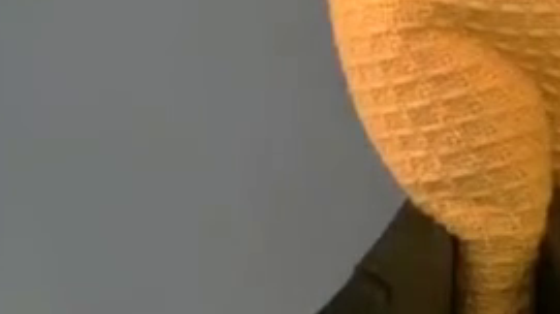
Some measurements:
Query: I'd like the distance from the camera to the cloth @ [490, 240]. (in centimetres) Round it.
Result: The camera is 8 cm from the cloth @ [490, 240].
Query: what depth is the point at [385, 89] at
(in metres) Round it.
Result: Roughly 0.09 m from the viewpoint.
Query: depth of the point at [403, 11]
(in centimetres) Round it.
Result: I'd say 9 cm.
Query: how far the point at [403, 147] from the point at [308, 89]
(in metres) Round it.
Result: ~0.07 m
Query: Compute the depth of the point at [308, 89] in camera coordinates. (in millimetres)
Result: I'd estimate 150 mm.
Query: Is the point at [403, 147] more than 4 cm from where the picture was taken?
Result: Yes
